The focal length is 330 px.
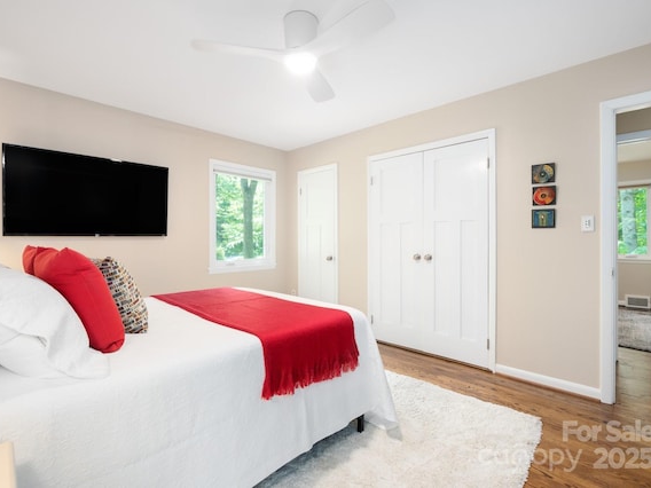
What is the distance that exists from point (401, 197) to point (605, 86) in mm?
1751

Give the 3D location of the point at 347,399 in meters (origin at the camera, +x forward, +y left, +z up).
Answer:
(1.86, -0.12, -0.86)

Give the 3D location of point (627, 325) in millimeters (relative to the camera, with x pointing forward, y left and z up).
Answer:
(4420, -3865, -1051)

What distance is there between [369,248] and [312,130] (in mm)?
1532

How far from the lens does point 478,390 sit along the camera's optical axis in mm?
2611

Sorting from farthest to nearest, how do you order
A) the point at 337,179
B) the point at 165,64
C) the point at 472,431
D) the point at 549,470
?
the point at 337,179 > the point at 165,64 > the point at 472,431 > the point at 549,470

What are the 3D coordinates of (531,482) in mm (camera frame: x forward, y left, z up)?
(1615, -971, -1132)

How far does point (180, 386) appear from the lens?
1210 millimetres

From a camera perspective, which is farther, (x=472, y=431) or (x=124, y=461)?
(x=472, y=431)

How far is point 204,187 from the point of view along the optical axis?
3.85m

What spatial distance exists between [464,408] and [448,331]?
1.03 m

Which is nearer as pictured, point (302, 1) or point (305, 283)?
point (302, 1)

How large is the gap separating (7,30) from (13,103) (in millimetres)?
840

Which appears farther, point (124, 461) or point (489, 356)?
point (489, 356)

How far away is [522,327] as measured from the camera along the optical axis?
2.83 m

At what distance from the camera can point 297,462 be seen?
1.71 m

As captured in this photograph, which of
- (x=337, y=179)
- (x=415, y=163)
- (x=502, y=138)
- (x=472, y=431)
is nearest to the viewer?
(x=472, y=431)

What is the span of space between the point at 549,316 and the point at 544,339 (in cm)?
19

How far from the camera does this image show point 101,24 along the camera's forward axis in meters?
1.95

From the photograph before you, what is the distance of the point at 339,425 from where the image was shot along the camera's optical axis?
1.80m

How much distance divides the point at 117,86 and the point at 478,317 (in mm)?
3708

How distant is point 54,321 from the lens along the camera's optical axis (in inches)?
42.3

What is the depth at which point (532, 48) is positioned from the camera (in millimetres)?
2320
